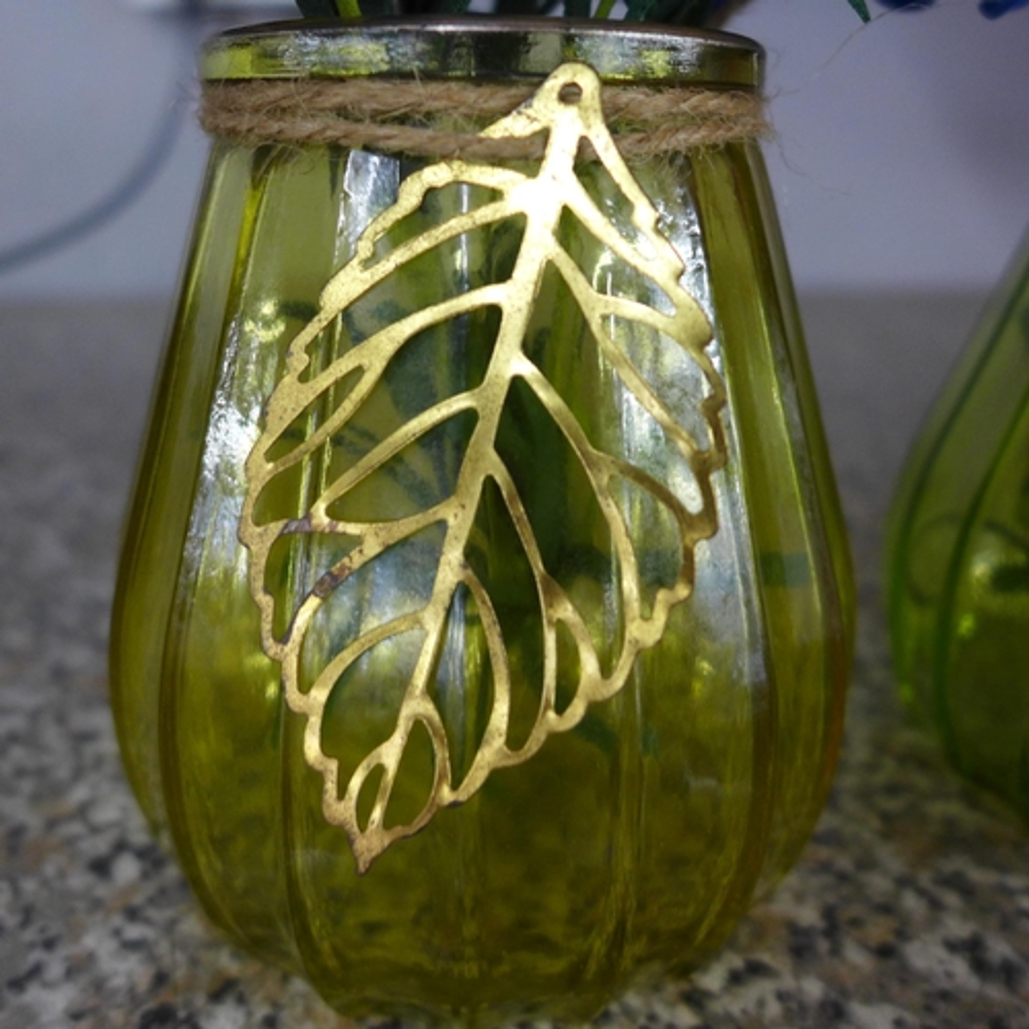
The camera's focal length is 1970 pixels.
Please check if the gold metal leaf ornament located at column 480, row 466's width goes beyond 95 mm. no
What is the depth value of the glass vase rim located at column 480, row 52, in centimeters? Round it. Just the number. 19
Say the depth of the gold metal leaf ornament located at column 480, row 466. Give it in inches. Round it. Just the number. 8
